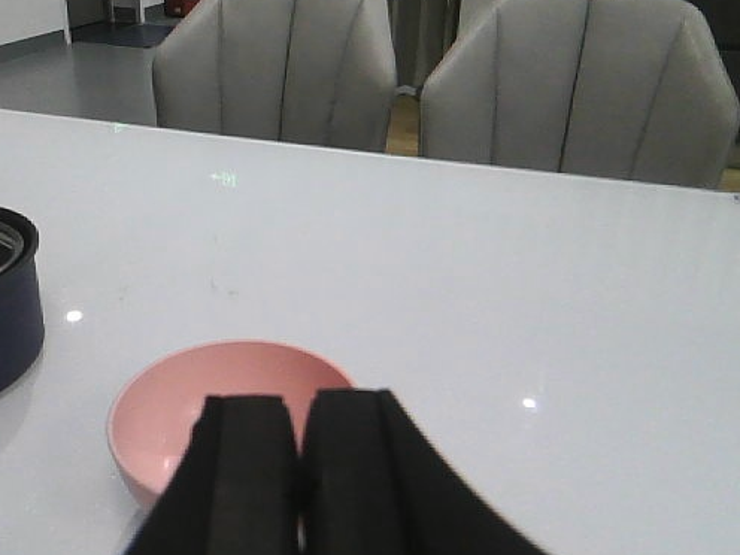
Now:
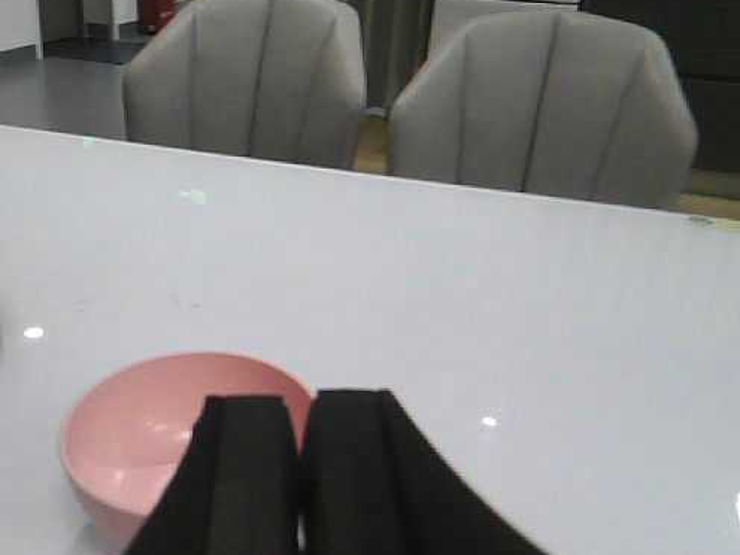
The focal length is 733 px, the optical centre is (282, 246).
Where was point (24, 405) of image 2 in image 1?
[69, 392]
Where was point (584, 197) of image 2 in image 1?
[621, 176]
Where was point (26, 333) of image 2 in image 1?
[69, 321]
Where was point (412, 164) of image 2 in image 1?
[445, 146]
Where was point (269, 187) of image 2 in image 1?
[301, 171]
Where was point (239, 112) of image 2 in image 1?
[268, 95]
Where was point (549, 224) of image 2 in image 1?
[587, 205]
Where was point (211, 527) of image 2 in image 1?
on the gripper
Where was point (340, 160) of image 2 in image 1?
[372, 142]
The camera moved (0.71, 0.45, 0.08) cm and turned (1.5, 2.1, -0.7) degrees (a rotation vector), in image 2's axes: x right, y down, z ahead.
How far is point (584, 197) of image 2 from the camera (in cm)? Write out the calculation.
Match in image 1: (621, 176)
Lens distortion: small
Corrected for the turn = (621, 176) rotated by (-1.5, -2.1, 0.7) degrees = (589, 200)
Parallax in x = 589 - 584 = 5 px, too small to triangulate
Estimated depth ≈ 125.6 cm
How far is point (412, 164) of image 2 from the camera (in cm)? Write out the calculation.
Match in image 1: (445, 146)
Lens distortion: small
Corrected for the turn = (445, 146) rotated by (-1.5, -2.1, 0.7) degrees = (418, 168)
Parallax in x = 418 - 412 = 6 px, too small to triangulate
Estimated depth ≈ 127.2 cm
